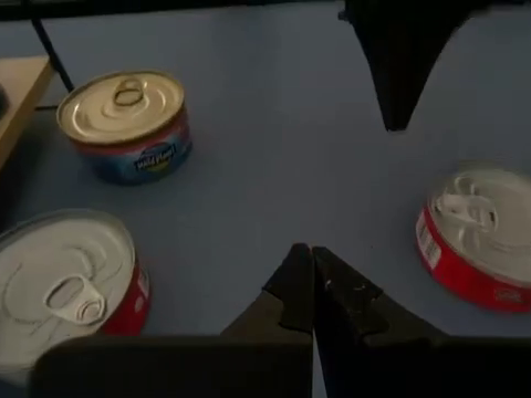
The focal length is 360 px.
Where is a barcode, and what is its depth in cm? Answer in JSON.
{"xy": [430, 250], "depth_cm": 19.9}
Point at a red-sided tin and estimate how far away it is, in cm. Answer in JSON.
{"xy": [507, 238], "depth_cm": 18.9}
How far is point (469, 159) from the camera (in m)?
0.27
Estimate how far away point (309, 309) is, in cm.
6.7
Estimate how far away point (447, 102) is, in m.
0.32
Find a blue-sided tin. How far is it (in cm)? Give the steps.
Location: (123, 122)
Edge pixels: (69, 137), (186, 119)
Apparent span = √((186 − 69)² + (137 − 119)²) = 118 px
True span ≈ 7.5 cm
Depth = focal length × true span ÷ apparent span = 360 × 7.5 ÷ 118 = 22.9 cm
